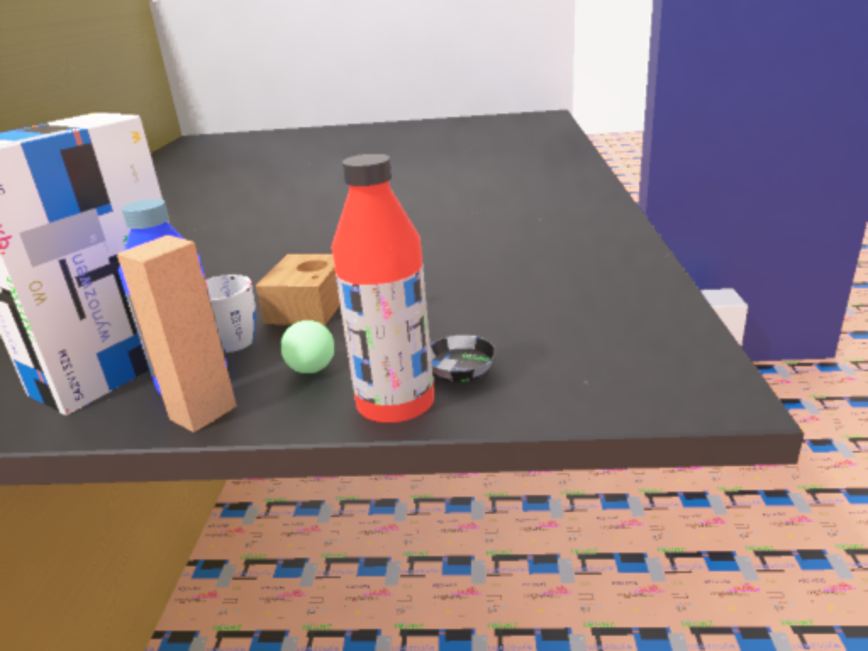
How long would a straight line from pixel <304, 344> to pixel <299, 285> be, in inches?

~4.1 inches.

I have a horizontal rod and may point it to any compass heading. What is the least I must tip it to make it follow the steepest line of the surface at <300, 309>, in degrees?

~90°.

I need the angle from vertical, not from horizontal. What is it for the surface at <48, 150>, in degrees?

~0°.

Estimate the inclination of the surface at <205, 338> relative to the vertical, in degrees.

~0°.

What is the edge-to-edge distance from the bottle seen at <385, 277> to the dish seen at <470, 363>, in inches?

~0.3 inches.

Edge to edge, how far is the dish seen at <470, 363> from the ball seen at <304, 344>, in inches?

~2.9 inches.

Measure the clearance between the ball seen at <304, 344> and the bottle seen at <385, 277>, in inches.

~1.5 inches.

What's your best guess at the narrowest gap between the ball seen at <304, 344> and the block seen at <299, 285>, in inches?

~2.3 inches.

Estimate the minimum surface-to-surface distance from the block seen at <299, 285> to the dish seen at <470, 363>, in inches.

~4.9 inches.

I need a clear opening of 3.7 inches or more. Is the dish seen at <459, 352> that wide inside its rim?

No.

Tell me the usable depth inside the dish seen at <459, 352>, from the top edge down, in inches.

~0.4 inches.

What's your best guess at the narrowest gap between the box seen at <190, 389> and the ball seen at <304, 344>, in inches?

~1.9 inches.

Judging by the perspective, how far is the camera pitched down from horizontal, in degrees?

~28°.

